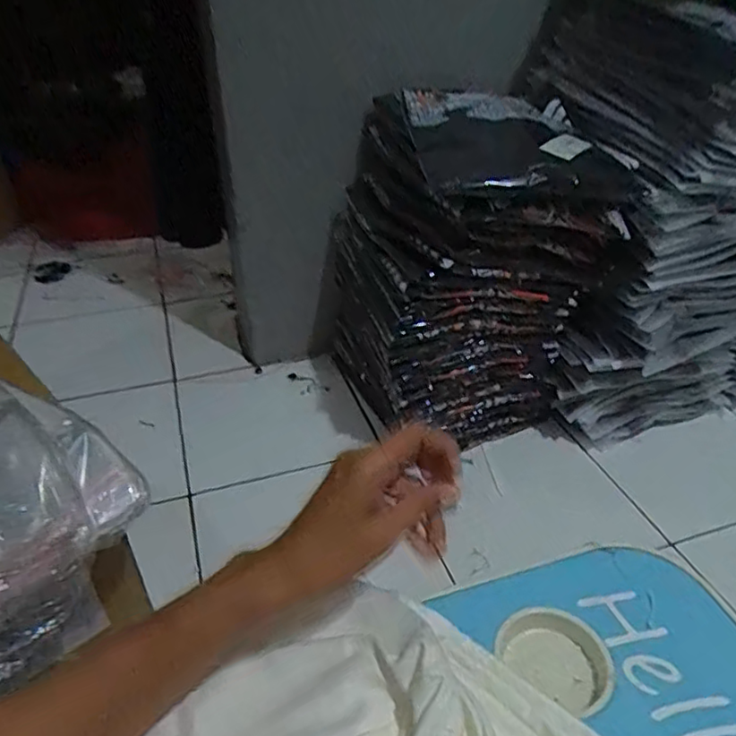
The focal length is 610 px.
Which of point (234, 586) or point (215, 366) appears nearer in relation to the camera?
point (234, 586)

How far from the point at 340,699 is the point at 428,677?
5.6cm

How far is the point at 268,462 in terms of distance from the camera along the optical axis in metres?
1.149

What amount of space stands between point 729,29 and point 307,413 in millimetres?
829

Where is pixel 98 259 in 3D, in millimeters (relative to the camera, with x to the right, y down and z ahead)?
(-672, -272, 1524)

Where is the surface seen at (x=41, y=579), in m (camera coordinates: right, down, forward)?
(-0.235, 0.152, 0.438)

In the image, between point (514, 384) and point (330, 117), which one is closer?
point (514, 384)

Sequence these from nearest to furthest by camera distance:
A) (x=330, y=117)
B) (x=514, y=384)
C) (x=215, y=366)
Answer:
(x=514, y=384) < (x=330, y=117) < (x=215, y=366)

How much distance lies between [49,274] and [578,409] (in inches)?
47.01

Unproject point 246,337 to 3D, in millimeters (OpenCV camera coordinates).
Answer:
(-262, -67, 1319)

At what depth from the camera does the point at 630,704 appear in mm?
396

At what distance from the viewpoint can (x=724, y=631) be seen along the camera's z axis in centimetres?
43.2

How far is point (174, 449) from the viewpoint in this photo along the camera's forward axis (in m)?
1.017

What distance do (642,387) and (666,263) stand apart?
22.9cm

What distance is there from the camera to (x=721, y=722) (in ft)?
1.272

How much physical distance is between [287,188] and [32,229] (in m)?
0.775

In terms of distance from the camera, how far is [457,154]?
776mm

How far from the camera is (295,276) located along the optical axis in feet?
4.458

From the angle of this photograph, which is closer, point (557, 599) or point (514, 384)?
point (557, 599)

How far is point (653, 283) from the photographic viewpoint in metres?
0.833

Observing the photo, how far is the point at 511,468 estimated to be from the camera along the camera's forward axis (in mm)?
946

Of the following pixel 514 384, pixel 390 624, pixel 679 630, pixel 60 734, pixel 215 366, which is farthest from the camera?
pixel 215 366

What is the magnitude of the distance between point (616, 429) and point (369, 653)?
728 millimetres
